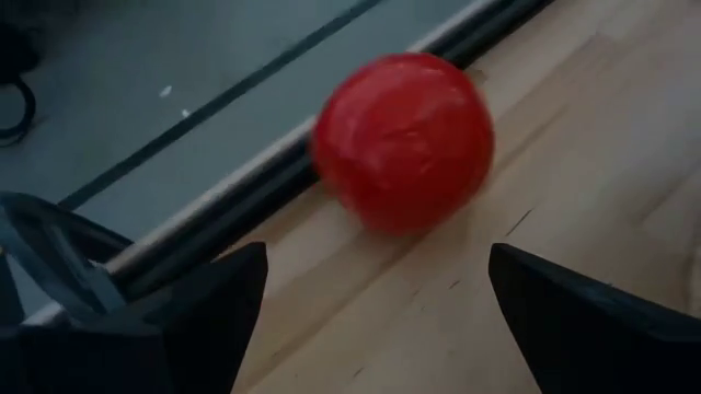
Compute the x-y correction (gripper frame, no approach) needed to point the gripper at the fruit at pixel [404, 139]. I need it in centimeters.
right: 0.8, then up: 3.3

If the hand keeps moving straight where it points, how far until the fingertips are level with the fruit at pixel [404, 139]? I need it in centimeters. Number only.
2.9

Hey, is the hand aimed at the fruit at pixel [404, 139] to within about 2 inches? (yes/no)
yes

